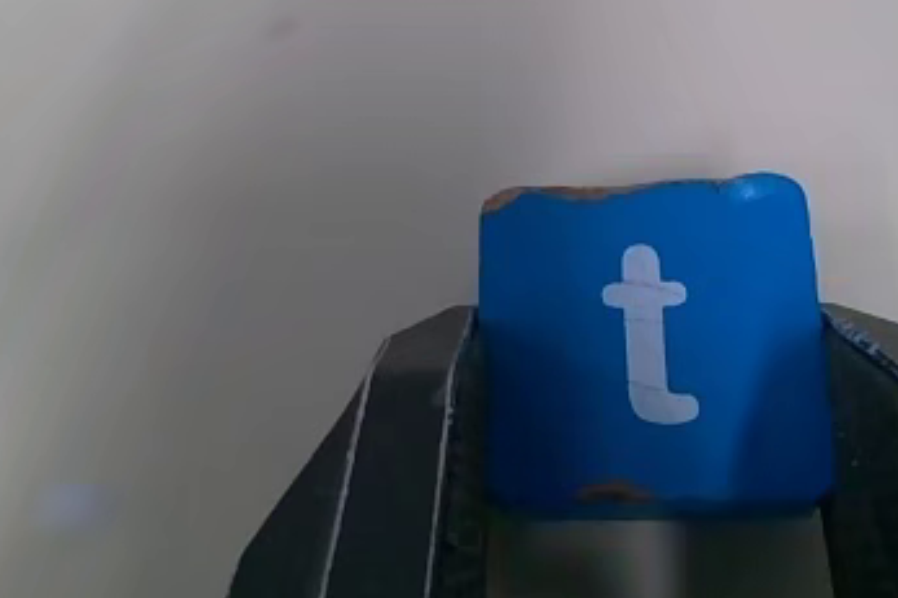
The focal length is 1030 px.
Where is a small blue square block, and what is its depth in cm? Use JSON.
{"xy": [648, 314], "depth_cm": 9.5}
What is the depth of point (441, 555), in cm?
6.5
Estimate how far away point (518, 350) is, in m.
0.097
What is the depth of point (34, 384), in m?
0.108
